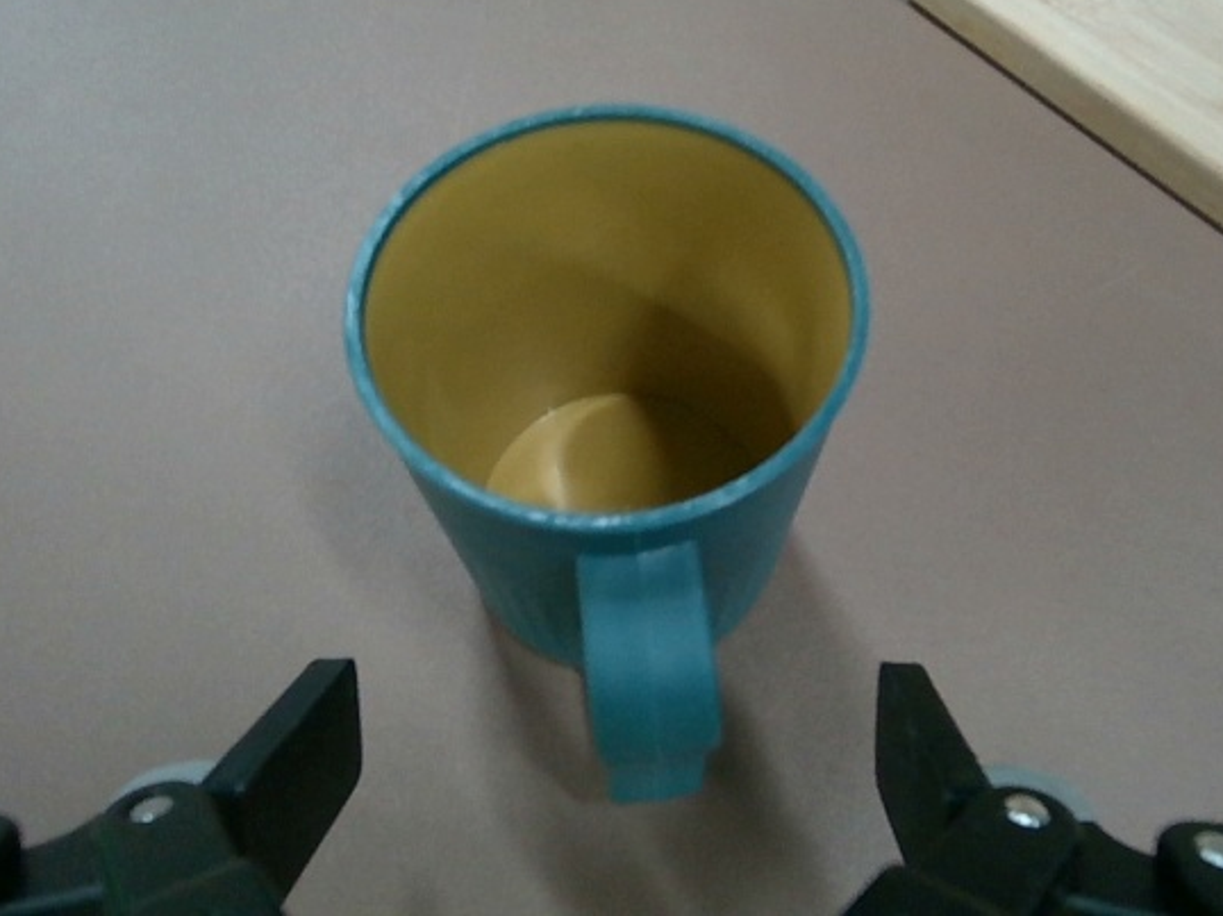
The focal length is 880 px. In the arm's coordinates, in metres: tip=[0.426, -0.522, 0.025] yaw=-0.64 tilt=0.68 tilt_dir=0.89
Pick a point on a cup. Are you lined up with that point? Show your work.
Cup: at (608, 314)
Going straight down, the gripper lands at: (618, 713)
Gap right in the image ≈ -0.004 m
Gap up in the image ≈ 0.089 m
Image right, in the arm's axes = (cos(yaw), sin(yaw)) = (cos(-0.64), sin(-0.64)) = (0.802, -0.597)
Image up, in the arm's axes = (-sin(yaw), cos(yaw)) = (0.597, 0.802)
Move = gap right · image right + gap up · image up = -0.004 · (0.802, -0.597) + 0.089 · (0.597, 0.802) = (0.050, 0.074) m
Goal = tip + move = (0.426, -0.522) + (0.050, 0.074) = (0.476, -0.448) m
Distance to move = √(0.050² + 0.074²) = 0.089 m
Lined up (within 0.02 m)? 0.089 ≥ 0.02, so no
